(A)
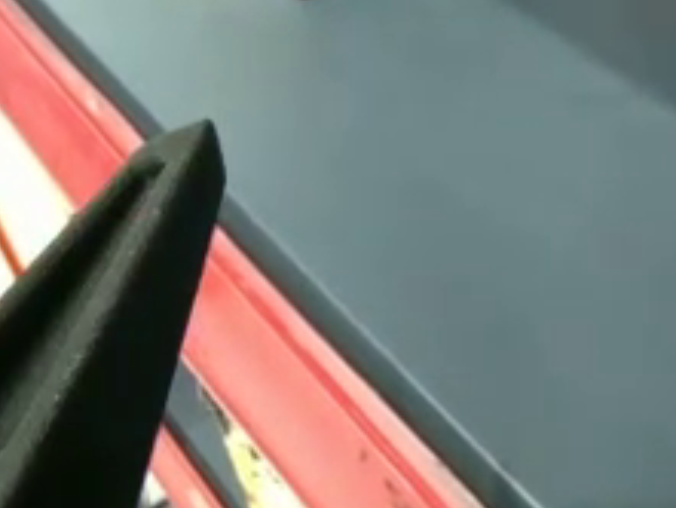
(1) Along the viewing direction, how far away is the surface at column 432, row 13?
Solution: 34.8 centimeters.
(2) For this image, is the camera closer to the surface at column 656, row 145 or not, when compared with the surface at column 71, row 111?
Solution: Yep.
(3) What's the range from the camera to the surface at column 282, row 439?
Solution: 28.1 centimeters.
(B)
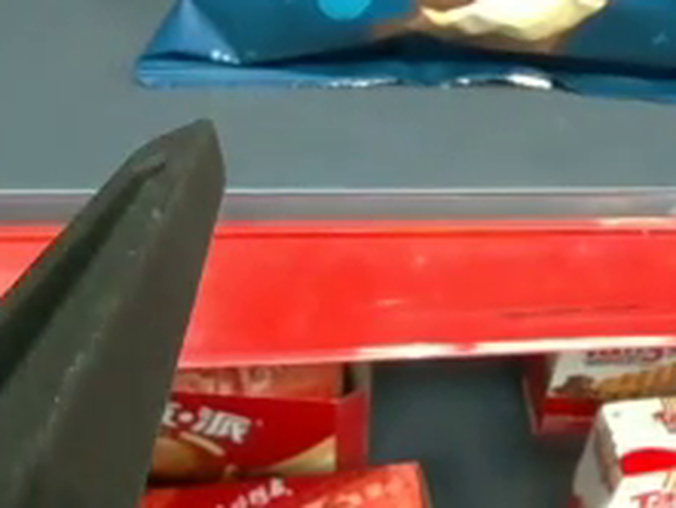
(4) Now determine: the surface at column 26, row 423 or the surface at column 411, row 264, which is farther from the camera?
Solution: The surface at column 411, row 264.
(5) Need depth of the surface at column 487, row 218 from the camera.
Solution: 28.1 centimeters.
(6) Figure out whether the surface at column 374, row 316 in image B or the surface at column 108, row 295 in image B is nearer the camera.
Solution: The surface at column 108, row 295 in image B.
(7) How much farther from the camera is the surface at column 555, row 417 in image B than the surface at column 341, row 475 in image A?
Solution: 43.4 centimeters.
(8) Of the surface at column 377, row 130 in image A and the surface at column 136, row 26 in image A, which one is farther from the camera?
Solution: The surface at column 136, row 26 in image A.
